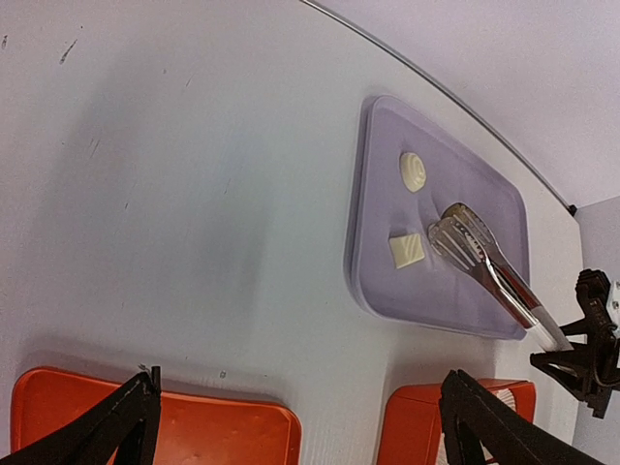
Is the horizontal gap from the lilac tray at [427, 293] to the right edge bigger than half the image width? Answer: no
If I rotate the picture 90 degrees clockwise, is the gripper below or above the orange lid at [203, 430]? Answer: below
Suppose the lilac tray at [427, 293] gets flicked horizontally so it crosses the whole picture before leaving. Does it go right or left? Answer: left
